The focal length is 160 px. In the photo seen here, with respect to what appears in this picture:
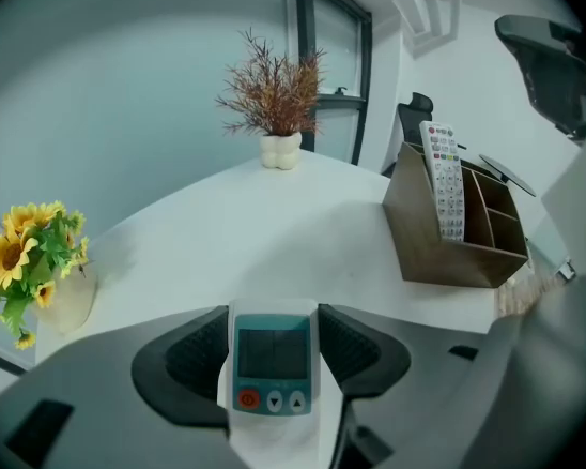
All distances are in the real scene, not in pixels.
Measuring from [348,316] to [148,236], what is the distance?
31.2 centimetres

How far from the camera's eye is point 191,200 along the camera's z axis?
11.43 inches

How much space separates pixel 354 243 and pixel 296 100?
29.9cm

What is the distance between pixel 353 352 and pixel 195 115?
79.4 centimetres

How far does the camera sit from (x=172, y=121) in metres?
0.433

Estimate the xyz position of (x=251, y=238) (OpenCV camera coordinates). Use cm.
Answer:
(-5.8, 0.6, 22.3)

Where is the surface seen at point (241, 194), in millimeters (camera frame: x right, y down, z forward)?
(-102, -79, 303)

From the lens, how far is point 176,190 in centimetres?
59.0

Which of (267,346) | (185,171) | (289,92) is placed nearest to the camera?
(267,346)

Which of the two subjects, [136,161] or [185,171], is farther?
[185,171]

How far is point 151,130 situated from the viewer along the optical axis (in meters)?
0.391

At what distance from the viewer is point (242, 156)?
0.760m

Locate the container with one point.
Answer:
(437, 255)

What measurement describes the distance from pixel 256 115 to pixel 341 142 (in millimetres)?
1439

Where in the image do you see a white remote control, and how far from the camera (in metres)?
[273, 361], 0.094 metres

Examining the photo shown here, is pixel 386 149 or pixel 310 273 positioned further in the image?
pixel 386 149

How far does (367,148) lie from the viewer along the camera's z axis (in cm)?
156.2

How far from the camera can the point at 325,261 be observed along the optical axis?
7.85 inches

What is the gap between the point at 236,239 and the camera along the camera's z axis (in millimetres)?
222
